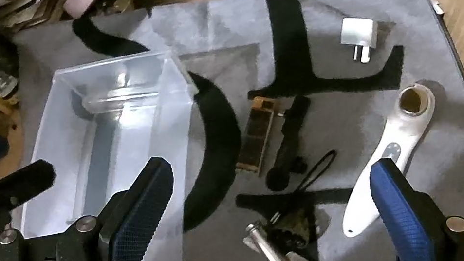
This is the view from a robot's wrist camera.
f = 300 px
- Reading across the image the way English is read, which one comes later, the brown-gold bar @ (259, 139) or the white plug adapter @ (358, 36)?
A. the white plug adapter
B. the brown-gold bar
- A
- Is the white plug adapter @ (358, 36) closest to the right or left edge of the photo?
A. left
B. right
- B
